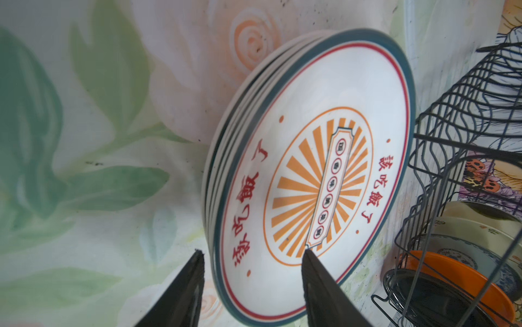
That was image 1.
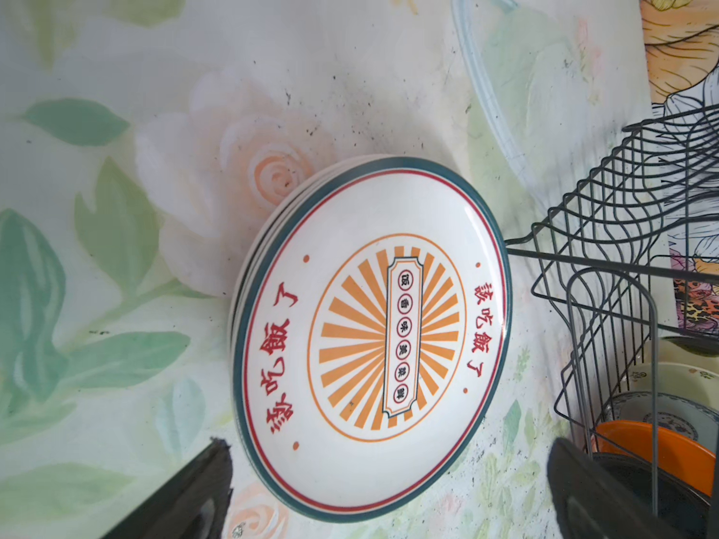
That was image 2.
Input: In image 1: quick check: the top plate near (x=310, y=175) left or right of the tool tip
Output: I'm going with right.
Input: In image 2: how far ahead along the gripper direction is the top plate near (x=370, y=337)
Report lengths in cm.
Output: Approx. 8.0 centimeters.
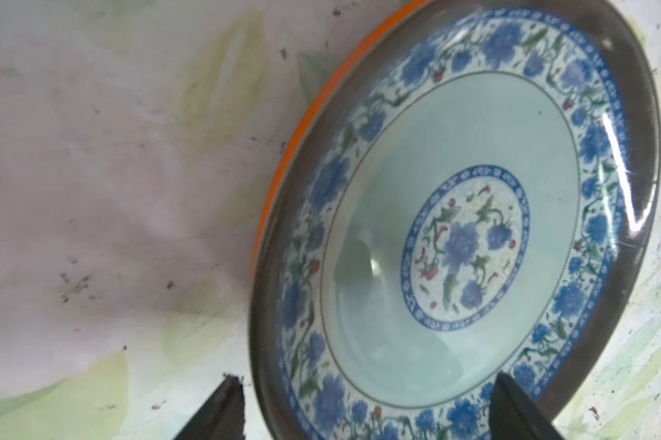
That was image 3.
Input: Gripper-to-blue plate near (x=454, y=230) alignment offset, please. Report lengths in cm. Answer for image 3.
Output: Needs 2.8 centimeters to the right and 1.9 centimeters up to point at the blue plate near (x=454, y=230).
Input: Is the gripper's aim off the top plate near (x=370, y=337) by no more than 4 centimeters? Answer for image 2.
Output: yes
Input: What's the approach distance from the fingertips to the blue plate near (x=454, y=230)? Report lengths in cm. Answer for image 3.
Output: Around 4.1 centimeters to go.
